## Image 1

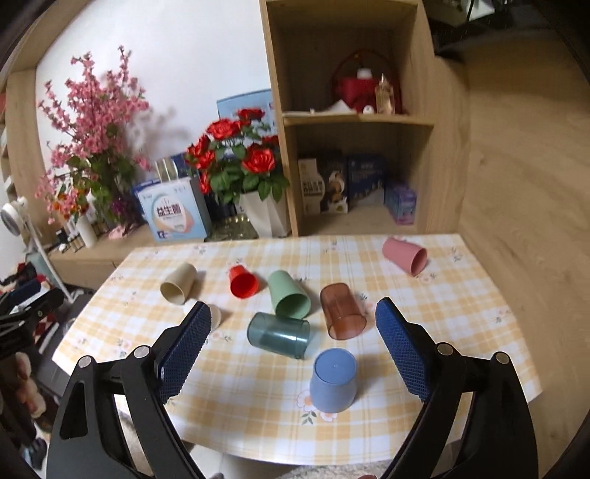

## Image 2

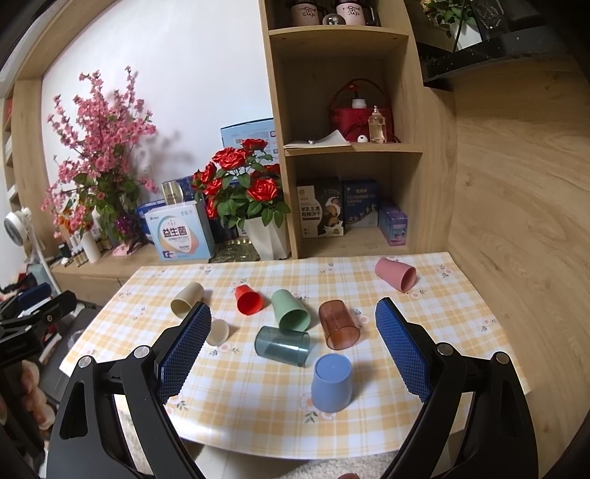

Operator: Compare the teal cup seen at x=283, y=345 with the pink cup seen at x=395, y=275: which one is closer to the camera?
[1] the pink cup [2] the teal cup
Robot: [2] the teal cup
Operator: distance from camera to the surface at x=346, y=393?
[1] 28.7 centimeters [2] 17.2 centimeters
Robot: [1] 28.7 centimeters
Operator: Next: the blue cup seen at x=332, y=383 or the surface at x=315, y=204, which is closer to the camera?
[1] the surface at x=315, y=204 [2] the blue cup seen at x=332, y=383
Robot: [2] the blue cup seen at x=332, y=383
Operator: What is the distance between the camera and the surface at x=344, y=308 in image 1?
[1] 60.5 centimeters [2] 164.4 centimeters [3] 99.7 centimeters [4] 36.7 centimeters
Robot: [4] 36.7 centimeters
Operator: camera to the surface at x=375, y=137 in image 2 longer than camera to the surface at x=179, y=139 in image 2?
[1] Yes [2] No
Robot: [2] No
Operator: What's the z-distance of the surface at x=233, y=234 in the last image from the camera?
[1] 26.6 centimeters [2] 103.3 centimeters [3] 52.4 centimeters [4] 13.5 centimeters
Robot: [2] 103.3 centimeters
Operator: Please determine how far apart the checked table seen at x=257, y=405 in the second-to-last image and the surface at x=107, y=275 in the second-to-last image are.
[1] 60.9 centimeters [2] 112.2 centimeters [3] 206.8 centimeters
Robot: [2] 112.2 centimeters
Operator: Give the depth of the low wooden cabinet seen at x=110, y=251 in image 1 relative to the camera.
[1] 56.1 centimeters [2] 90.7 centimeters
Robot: [2] 90.7 centimeters
